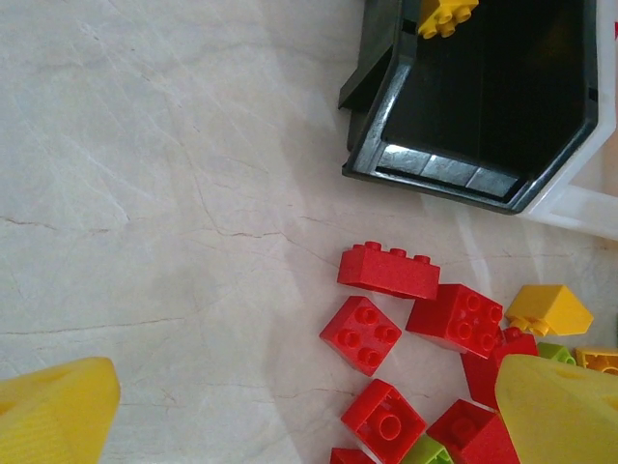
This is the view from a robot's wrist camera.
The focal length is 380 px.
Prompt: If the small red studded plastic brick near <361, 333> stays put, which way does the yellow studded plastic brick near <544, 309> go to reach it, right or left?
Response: left

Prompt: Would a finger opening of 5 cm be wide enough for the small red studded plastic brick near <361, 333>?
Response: yes

